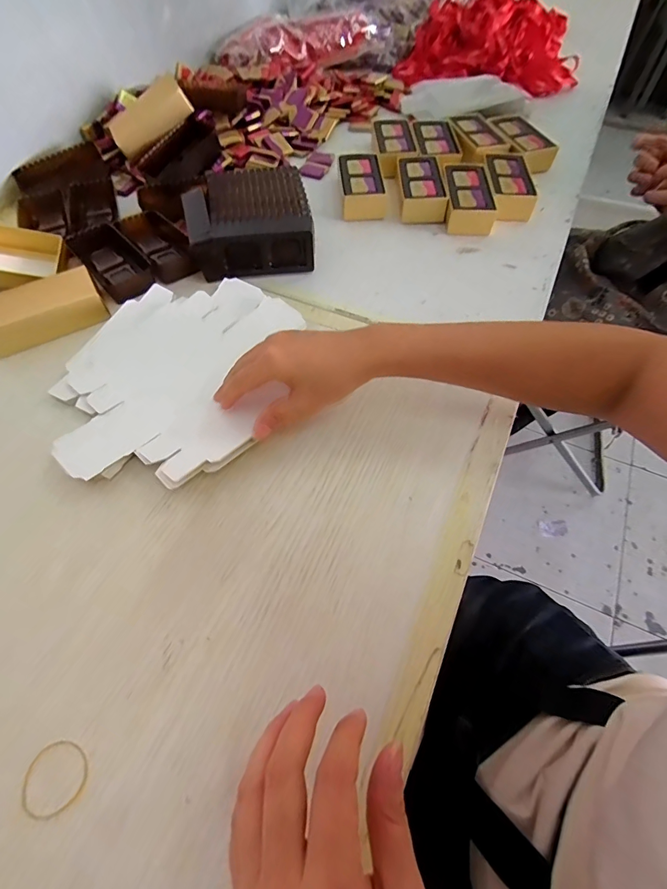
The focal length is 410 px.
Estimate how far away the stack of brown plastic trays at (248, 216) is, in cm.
47.4
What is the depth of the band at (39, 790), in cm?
23.5
